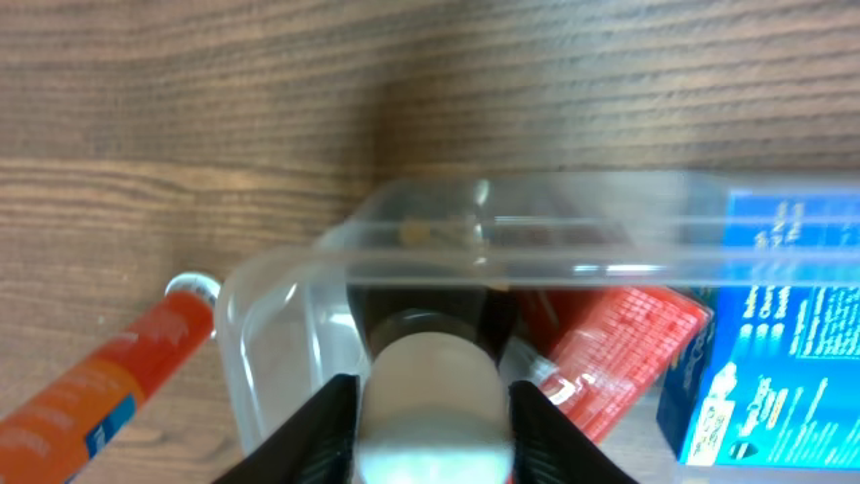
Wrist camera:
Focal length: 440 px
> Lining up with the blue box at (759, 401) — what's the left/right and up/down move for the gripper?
right 12.1cm, down 5.0cm
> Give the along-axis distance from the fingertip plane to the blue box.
4.7cm
